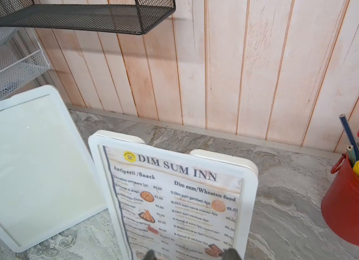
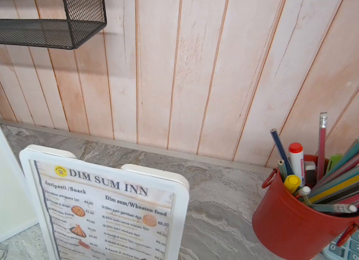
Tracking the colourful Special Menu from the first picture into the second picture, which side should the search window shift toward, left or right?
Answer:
Left.
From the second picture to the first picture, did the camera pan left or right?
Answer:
Left.
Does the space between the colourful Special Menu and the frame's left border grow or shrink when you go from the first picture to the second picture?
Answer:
Shrink.
